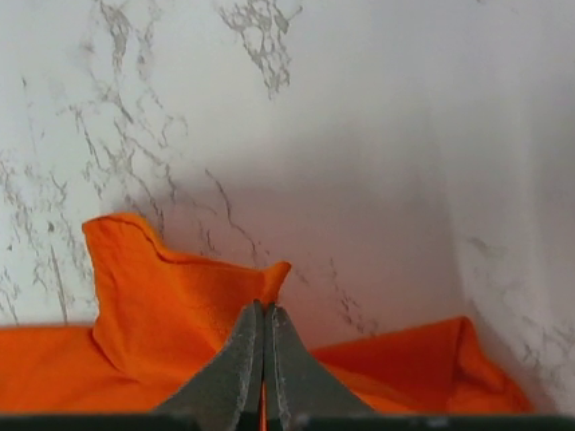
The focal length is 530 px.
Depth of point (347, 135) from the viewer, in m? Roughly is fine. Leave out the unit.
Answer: 0.22
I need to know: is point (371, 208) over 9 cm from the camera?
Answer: Yes
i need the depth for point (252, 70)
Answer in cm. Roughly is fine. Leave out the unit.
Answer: 23
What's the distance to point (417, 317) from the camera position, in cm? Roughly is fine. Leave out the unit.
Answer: 21
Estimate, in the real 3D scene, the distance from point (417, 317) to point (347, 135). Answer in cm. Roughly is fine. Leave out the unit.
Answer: 8
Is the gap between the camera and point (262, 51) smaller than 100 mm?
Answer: No
